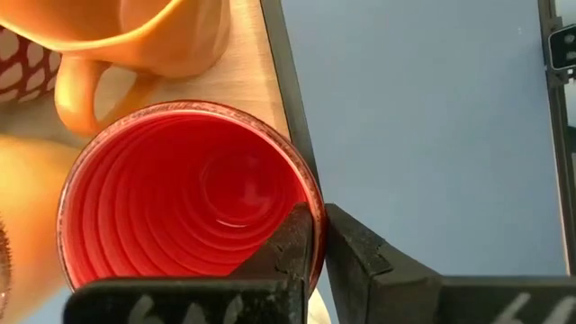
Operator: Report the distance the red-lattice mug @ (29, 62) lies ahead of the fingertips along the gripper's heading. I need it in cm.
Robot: 5.7 centimeters
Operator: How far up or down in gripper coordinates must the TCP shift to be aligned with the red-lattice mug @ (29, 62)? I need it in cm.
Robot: 5.4 centimeters up
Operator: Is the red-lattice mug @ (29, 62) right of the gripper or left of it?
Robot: left
